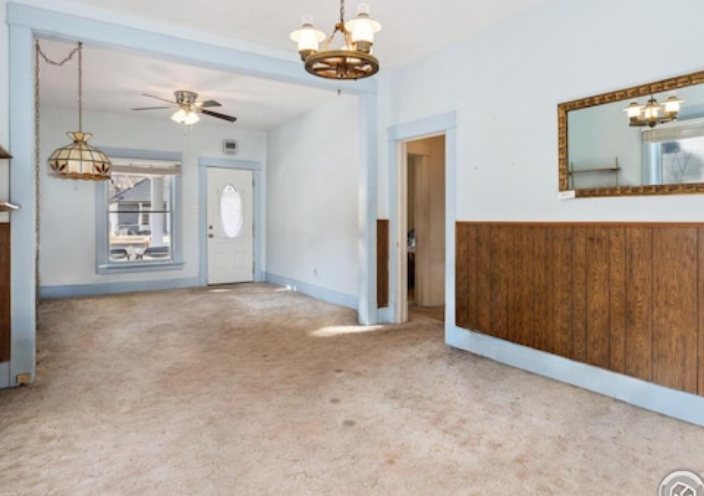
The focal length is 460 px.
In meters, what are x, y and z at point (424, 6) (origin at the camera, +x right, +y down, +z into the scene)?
(0.57, -1.88, 3.51)

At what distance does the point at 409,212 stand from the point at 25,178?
4.35 meters

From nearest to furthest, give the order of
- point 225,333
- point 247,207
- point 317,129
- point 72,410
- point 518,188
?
point 72,410
point 518,188
point 225,333
point 317,129
point 247,207

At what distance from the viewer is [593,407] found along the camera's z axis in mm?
2918

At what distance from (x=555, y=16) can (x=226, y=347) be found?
3.87 metres

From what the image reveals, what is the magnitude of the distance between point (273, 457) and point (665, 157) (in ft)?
9.17

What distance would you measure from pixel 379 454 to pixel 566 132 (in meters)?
2.53

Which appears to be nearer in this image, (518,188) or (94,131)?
(518,188)

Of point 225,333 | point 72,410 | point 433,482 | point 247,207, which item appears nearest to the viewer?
point 433,482

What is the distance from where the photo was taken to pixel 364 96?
506cm

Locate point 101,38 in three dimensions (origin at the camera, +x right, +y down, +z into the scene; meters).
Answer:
(-1.96, -1.64, 3.66)

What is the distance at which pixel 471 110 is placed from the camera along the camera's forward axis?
4064 millimetres

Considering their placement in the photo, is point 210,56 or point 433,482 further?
point 210,56

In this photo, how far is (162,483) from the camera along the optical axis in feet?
7.05

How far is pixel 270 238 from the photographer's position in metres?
8.45

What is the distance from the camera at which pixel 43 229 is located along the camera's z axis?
22.9ft

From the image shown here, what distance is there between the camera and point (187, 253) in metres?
7.98

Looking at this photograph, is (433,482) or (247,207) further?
(247,207)

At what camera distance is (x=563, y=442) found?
248cm

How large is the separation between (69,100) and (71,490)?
233 inches

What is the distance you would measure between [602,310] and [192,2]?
373cm

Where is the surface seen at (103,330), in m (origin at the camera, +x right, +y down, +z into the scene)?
(-2.59, 0.86, 4.98)

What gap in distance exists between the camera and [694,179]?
102 inches
